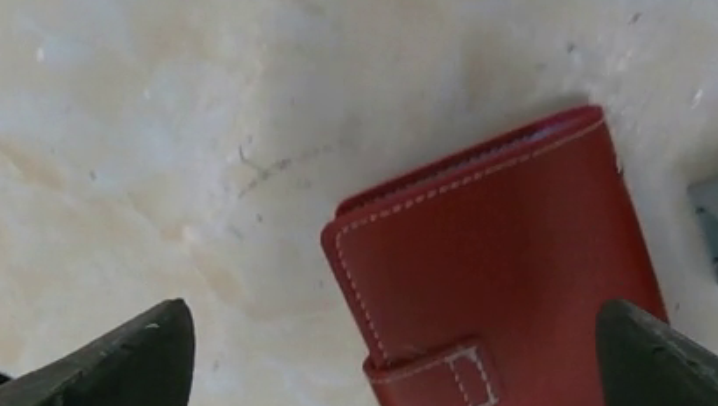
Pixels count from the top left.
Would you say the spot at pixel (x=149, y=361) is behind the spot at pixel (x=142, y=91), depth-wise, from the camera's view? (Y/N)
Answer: N.
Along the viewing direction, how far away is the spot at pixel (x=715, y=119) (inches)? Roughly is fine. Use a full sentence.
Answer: The camera is separated from the spot at pixel (x=715, y=119) by 8 inches.
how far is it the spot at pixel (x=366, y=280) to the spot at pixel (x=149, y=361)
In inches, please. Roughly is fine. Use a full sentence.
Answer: Measured in 3D, the distance from the spot at pixel (x=366, y=280) to the spot at pixel (x=149, y=361) is 3 inches.
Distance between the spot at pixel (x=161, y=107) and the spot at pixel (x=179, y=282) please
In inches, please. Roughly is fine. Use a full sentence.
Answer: The real-world distance between the spot at pixel (x=161, y=107) and the spot at pixel (x=179, y=282) is approximately 2 inches.
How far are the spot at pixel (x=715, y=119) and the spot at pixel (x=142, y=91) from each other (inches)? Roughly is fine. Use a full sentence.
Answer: The real-world distance between the spot at pixel (x=715, y=119) and the spot at pixel (x=142, y=91) is approximately 6 inches.
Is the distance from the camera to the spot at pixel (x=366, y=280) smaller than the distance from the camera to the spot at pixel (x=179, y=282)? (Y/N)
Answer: Y.
